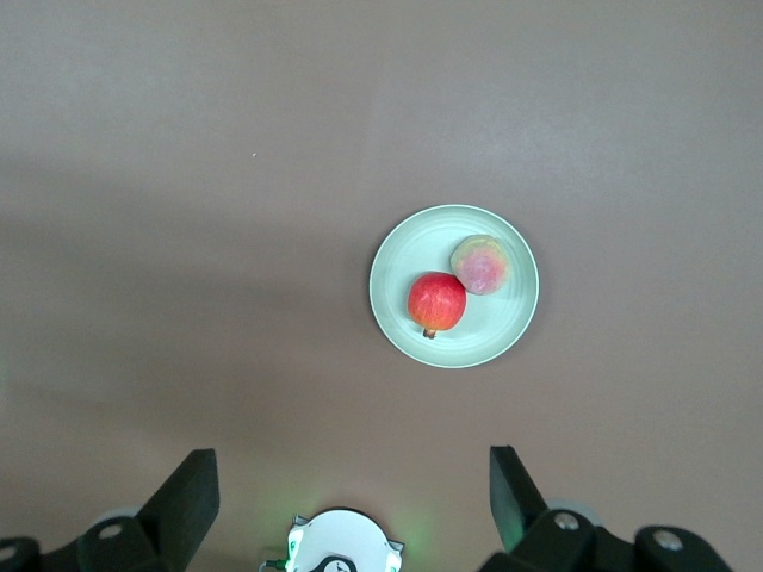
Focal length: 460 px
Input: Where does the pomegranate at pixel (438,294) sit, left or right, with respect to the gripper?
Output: Right
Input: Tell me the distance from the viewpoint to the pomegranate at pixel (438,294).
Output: 58.3 centimetres
